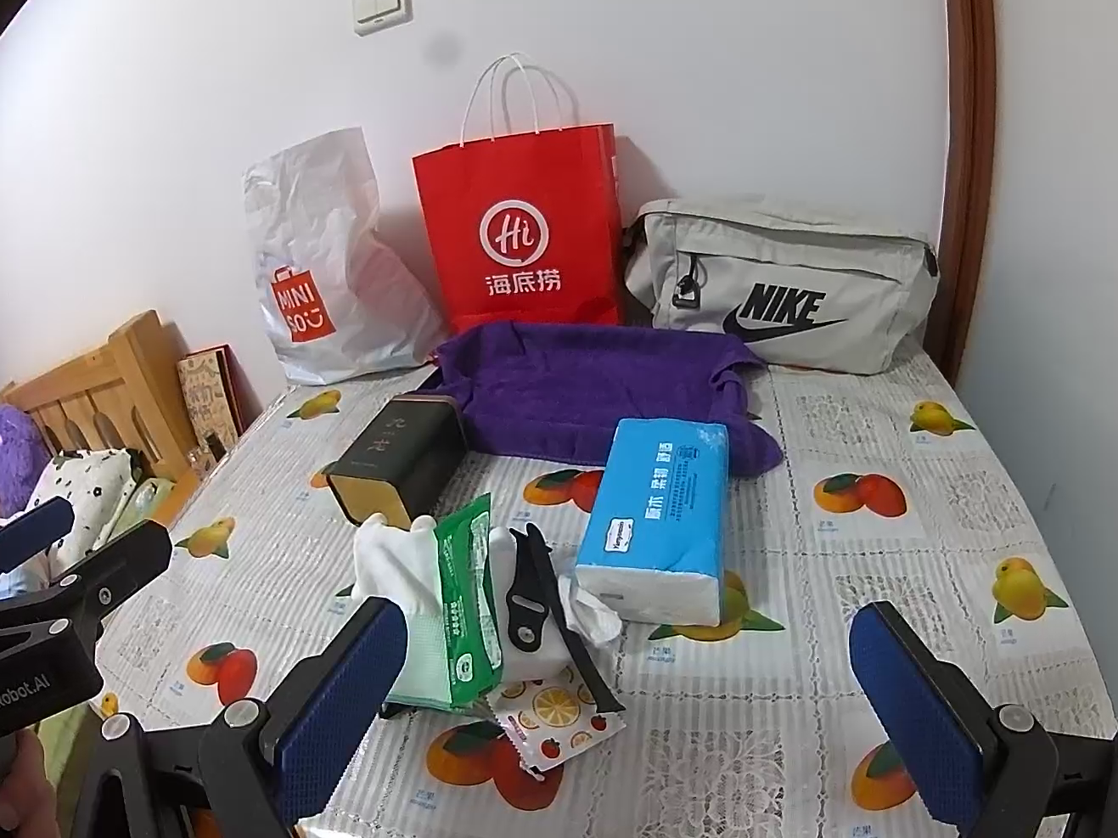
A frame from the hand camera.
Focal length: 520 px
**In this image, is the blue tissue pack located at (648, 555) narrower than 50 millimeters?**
No.

